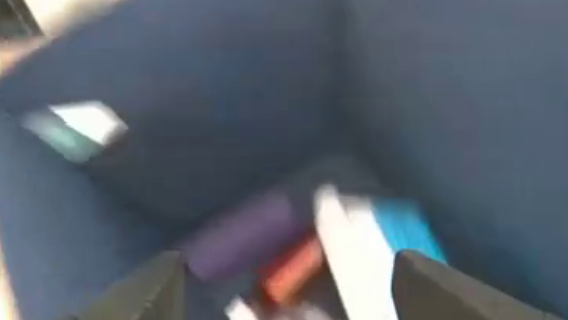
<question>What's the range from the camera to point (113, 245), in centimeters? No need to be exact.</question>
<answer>around 32 cm</answer>
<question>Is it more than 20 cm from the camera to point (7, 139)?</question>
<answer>yep</answer>
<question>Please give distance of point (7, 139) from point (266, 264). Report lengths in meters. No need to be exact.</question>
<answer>around 0.24 m</answer>
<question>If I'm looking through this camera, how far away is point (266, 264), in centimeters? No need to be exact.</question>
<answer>around 44 cm</answer>
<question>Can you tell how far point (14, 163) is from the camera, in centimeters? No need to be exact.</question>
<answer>around 26 cm</answer>
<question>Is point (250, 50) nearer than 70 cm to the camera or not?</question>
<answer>yep</answer>
